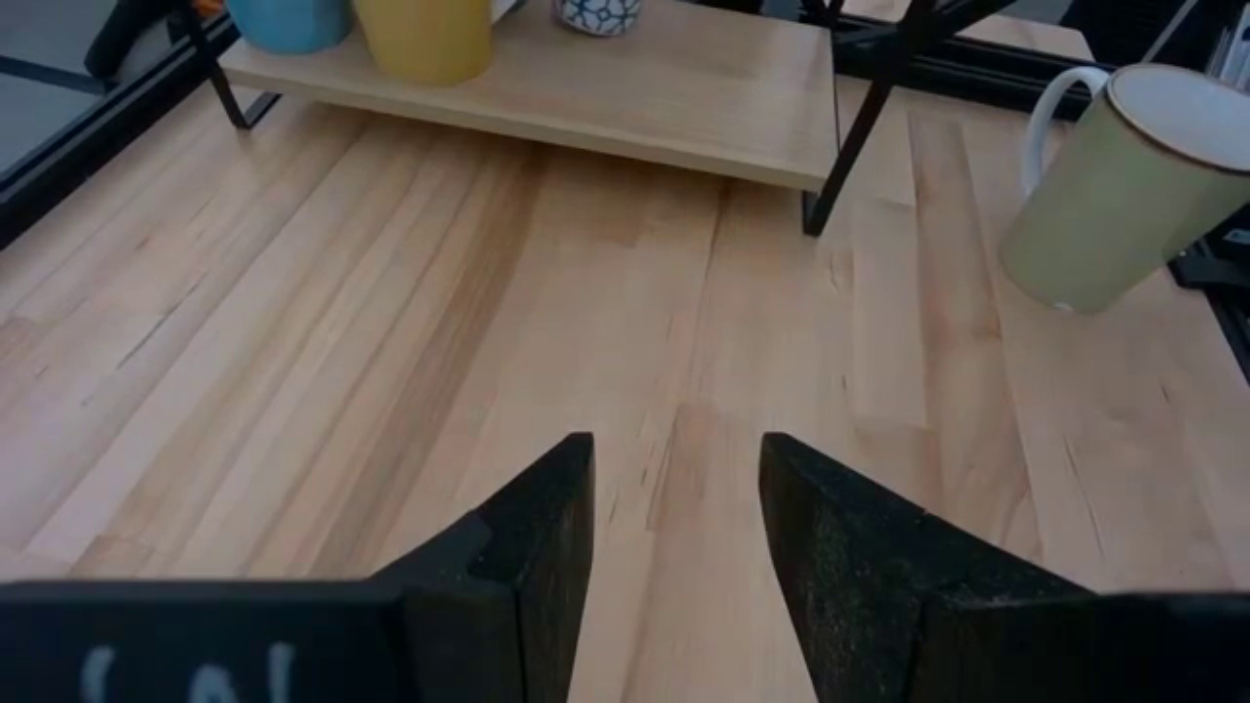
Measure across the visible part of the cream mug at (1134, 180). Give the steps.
Actual size ≈ 13.9 cm
Endpoints: (1105, 306), (1161, 65)
Size in pixels = √((1161 − 1105)² + (306 − 65)²) = 247 px
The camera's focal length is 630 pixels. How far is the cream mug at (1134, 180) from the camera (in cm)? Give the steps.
Distance = focal length × actual size / size in pixels = 630 × 13.9 / 247 = 35.5 cm
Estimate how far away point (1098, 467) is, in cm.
33.4
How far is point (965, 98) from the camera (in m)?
0.548
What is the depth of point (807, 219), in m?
0.419
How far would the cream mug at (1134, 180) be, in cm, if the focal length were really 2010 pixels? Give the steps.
Distance = focal length × actual size / size in pixels = 2010 × 13.9 / 247 = 113.1 cm
